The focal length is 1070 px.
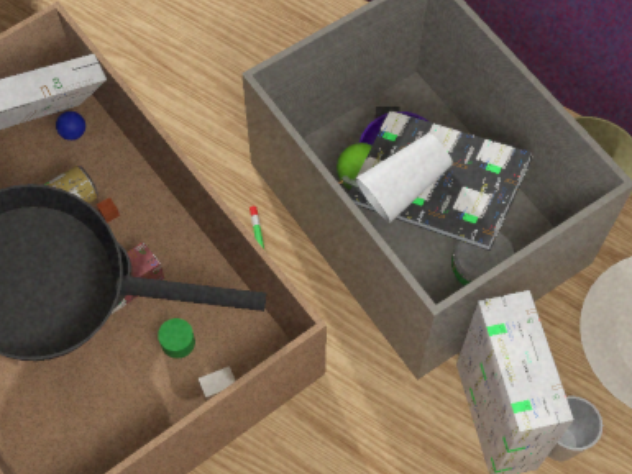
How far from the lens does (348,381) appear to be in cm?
140.2

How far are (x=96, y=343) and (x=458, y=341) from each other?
0.478 metres

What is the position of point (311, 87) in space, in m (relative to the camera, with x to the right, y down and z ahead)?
(-0.007, -0.203, 1.468)

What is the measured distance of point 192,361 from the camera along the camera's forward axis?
1411 mm

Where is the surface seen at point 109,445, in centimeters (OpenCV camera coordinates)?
(-26.4, 26.6, 135.9)

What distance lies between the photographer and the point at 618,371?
55.04 inches

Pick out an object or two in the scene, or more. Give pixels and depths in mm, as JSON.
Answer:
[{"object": "box", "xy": [512, 386], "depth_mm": 1177}, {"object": "pot", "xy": [46, 274], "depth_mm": 1317}]

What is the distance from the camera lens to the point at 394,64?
5.122 ft

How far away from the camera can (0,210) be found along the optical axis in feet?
4.262

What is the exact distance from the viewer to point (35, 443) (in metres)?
1.360

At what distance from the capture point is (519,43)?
2.117m

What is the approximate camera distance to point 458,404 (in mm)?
1388

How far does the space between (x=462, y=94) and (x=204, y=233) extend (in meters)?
0.415

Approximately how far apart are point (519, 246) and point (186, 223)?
46.5cm
